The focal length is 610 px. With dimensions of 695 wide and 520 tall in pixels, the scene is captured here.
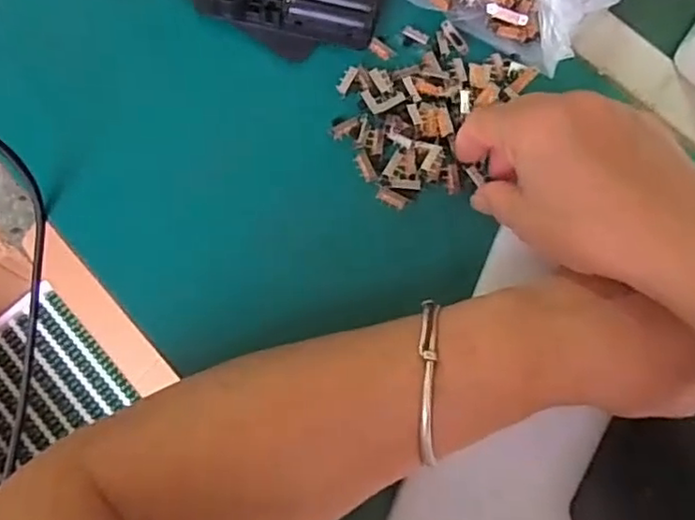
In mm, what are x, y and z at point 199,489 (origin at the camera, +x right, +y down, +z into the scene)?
(-60, 89, 250)

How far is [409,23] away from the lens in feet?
1.22

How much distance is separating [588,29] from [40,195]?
341 millimetres

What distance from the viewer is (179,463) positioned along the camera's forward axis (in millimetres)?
250

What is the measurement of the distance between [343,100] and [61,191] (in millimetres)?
169

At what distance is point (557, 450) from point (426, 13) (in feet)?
0.83

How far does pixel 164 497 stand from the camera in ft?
0.81

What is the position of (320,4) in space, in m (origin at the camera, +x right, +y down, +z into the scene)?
(-0.016, -0.152, 0.348)

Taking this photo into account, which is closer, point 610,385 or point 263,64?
point 610,385

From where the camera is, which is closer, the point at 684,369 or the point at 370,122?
the point at 684,369

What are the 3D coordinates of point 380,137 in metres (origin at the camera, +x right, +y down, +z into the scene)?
(0.018, -0.071, 0.349)

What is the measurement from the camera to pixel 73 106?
12.72 inches

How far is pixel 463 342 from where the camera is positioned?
0.27 metres

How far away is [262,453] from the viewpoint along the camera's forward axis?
255 millimetres

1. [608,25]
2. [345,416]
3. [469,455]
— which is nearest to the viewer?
[345,416]

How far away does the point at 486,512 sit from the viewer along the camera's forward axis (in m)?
0.30

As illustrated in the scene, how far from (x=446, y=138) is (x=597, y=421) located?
16.1 centimetres

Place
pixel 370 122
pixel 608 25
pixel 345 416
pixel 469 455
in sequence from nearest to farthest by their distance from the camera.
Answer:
pixel 345 416, pixel 469 455, pixel 370 122, pixel 608 25

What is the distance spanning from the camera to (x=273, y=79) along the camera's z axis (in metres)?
0.36

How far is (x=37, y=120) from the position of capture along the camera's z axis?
0.32 meters

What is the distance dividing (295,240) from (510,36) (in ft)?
0.59

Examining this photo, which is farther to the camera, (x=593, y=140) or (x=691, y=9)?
(x=691, y=9)

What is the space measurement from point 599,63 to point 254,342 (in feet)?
0.89
